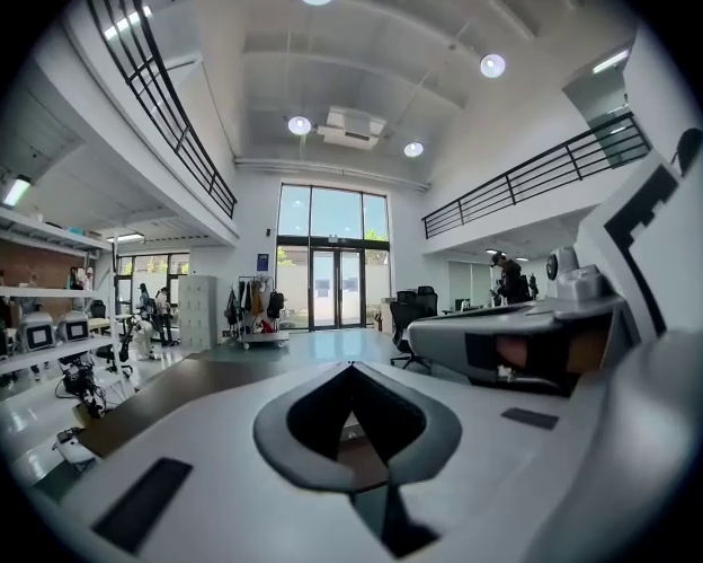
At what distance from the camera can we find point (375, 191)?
5430mm

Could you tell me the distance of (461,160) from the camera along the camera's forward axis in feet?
12.75

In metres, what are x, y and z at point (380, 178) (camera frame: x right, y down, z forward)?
(0.950, -3.392, 5.039)

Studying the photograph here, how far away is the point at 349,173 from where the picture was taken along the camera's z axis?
474.1 centimetres

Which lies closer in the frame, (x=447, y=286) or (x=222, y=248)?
(x=222, y=248)

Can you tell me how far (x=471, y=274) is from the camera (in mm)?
6416

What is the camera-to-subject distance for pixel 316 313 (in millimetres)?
4920

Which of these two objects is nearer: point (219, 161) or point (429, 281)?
point (219, 161)

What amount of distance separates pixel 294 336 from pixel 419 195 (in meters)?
6.45

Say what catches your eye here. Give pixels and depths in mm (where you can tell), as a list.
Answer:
- small blue sign (263, 262): 4147 mm
- glass doors (334, 288)

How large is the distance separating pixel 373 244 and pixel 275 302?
11.514 feet

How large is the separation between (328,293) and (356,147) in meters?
4.45

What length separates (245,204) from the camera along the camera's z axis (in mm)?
4033

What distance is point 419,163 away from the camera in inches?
211.59

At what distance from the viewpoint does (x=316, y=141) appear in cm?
424.4

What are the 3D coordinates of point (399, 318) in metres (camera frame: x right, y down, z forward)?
(0.665, 0.519, 2.283)

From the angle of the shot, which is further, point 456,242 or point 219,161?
point 456,242

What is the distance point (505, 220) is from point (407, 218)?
3.17 meters
